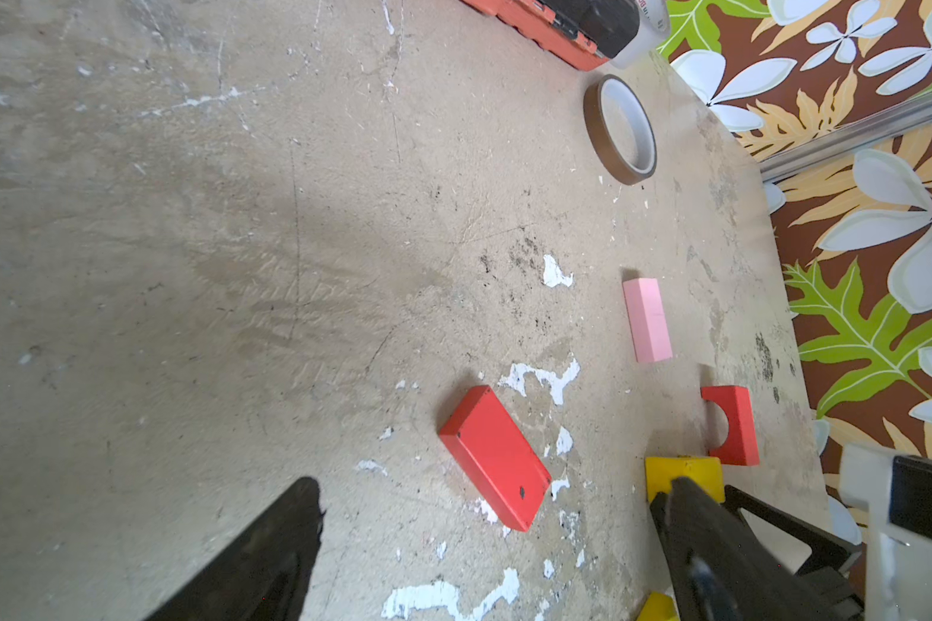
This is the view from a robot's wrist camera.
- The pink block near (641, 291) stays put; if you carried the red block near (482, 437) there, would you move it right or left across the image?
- Right
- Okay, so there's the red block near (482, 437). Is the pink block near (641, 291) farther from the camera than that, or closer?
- Farther
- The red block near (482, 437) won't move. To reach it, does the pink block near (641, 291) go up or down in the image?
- Down
